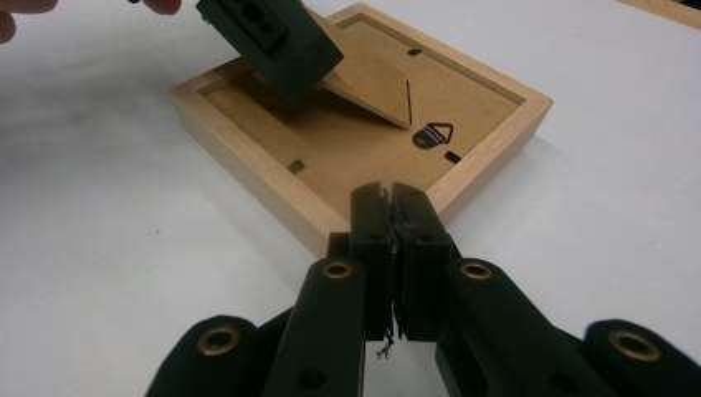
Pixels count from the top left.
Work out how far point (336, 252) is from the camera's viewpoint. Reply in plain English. The estimated depth of point (336, 252) from the camera is 0.083 m.
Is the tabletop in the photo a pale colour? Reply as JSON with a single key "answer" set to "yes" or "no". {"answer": "yes"}
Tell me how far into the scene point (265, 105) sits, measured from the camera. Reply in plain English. In camera coordinates, point (265, 105) has a depth of 0.153 m.
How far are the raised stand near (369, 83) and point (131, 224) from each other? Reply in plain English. Measured point to point, the raised stand near (369, 83) and point (131, 224) are 0.114 m apart.
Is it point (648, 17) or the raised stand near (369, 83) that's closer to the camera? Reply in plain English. Checking point (648, 17) against the raised stand near (369, 83), the one with less depth is the raised stand near (369, 83).
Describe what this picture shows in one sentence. A black robotic gripper points toward a light wooden picture frame lying face down on a white surface, with another dark gripper part near its raised stand.
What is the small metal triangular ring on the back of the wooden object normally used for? Hanging it on a wall
